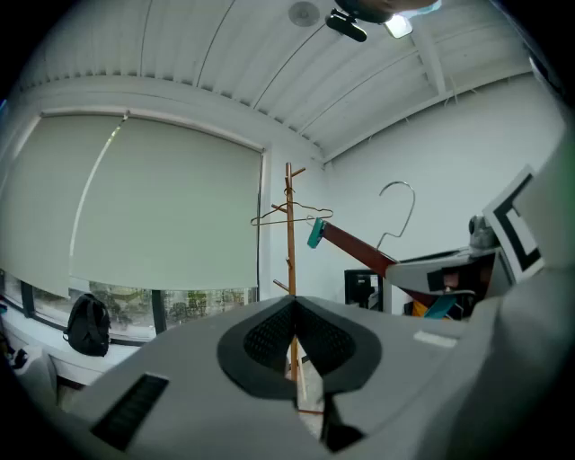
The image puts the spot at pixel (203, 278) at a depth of 102.0 centimeters.
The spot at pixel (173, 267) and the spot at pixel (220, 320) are 125.1 centimeters apart.
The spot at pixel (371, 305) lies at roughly 105.2 centimeters from the camera.
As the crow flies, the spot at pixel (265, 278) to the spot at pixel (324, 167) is 197.6 centimeters.
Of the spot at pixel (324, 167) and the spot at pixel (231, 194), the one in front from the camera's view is the spot at pixel (231, 194).
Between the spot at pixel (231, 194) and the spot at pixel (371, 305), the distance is 176.2 centimeters.
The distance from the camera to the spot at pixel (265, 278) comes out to 124.3 centimeters.
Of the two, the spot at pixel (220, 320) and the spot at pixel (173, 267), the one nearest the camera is the spot at pixel (220, 320).
